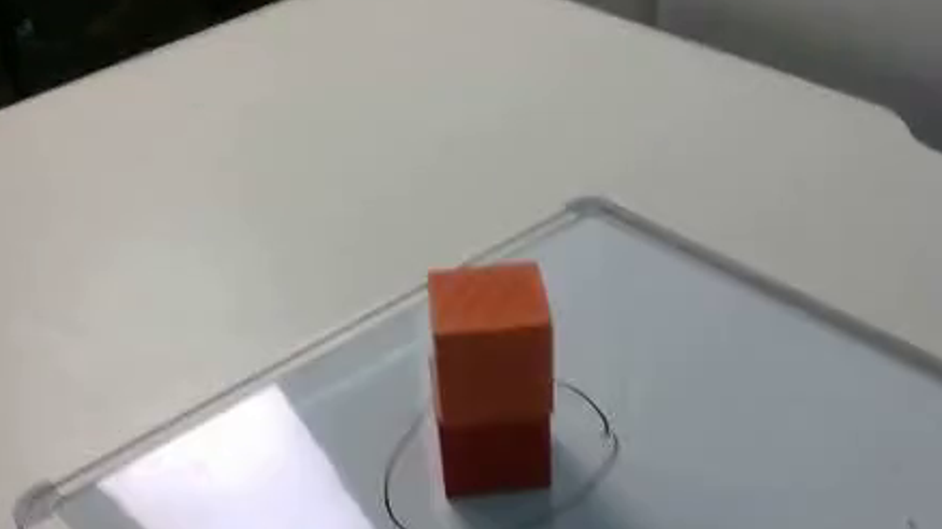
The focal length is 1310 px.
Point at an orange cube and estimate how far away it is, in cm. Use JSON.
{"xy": [491, 310], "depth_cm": 54.7}
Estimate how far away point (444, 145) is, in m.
0.89
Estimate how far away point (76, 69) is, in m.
2.89
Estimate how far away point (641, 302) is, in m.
0.71
